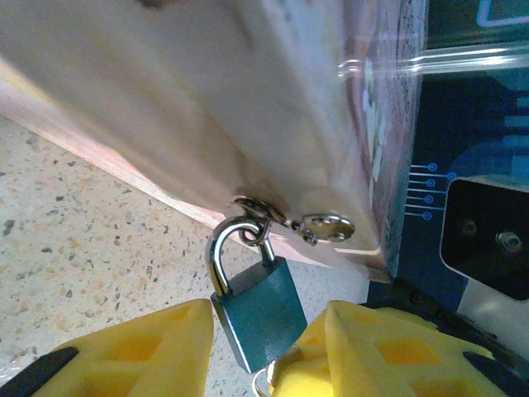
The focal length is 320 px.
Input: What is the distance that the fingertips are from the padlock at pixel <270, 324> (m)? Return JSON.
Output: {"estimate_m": 0.003}
